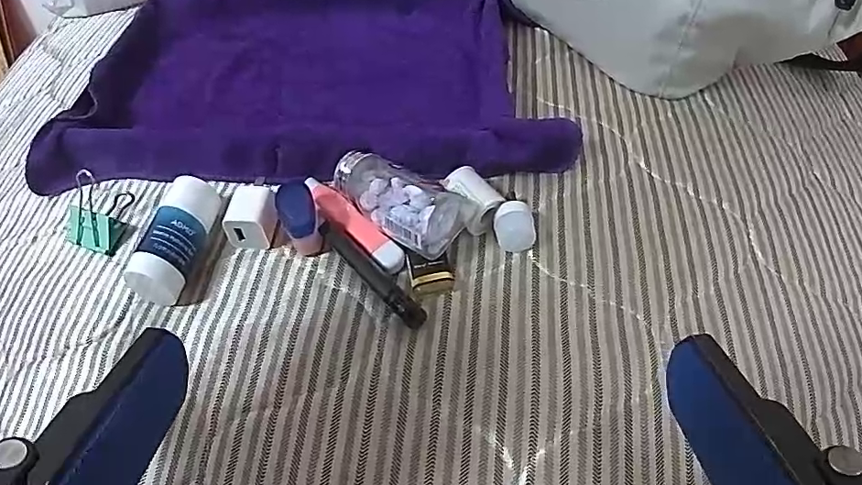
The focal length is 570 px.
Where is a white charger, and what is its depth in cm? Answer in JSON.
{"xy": [245, 231], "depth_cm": 32.0}
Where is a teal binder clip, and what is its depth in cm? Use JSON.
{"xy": [99, 226], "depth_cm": 32.8}
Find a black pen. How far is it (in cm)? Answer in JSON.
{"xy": [376, 275], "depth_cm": 29.7}
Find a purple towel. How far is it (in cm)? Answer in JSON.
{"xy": [308, 82], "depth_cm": 43.3}
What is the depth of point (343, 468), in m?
0.24
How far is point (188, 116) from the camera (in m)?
0.41
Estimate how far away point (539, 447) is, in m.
0.24
